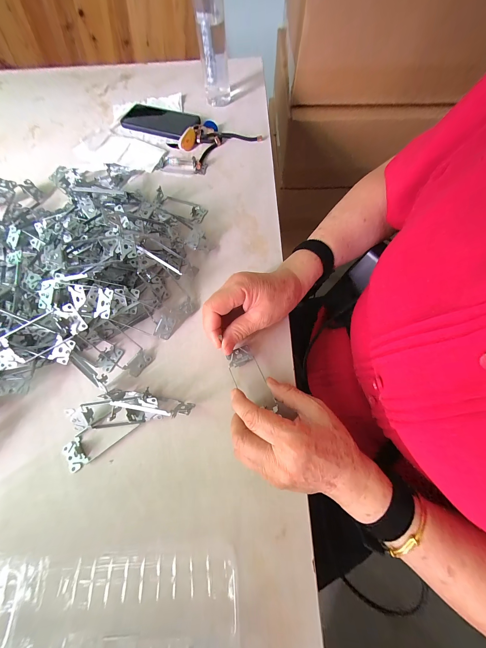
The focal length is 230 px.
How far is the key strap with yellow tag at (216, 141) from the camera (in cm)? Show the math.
Opposite edges: (194, 170), (263, 135)
Physical size ≈ 16.1 cm
Size in the image = √((263 - 194)² + (170 - 135)²) = 77 px
Distance = focal length × physical size / size in the image = 230 × 16.1 / 77 = 48.1 cm
